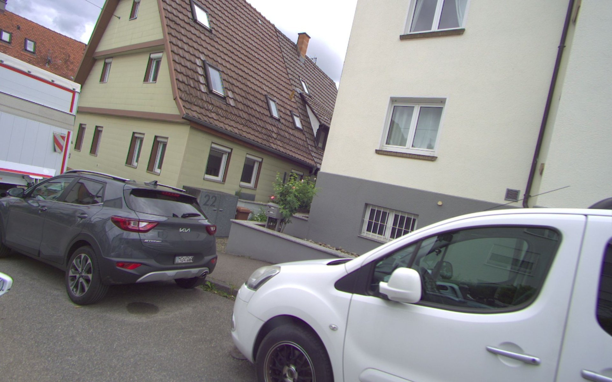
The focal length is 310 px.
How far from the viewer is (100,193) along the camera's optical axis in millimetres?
4084

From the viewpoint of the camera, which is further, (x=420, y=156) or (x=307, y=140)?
(x=307, y=140)

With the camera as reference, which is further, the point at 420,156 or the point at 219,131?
the point at 219,131

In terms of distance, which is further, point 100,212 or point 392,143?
point 392,143

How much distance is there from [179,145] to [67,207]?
559cm

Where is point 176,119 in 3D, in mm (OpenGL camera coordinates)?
(-3912, 2293, -9386)

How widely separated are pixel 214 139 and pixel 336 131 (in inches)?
152

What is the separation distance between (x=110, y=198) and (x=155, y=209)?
1.43 m

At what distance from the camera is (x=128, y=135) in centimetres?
1134

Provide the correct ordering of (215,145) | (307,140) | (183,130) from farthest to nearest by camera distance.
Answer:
(307,140) > (215,145) > (183,130)

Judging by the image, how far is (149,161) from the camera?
10253 mm

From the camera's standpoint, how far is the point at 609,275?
1.54 metres

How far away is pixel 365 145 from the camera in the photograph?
824 centimetres

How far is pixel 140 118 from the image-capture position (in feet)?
35.0

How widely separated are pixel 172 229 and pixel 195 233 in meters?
0.36

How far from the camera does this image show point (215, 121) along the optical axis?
9.81 metres

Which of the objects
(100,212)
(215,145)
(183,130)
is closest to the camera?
(100,212)

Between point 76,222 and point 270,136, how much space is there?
8773mm

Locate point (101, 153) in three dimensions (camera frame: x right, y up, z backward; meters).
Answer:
(-8.12, 1.73, -12.41)

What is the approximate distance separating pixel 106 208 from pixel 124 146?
8.89 meters

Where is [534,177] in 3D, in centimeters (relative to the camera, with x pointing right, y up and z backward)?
(436, 41, -605)

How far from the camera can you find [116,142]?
1176cm

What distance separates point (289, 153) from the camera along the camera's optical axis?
1281cm
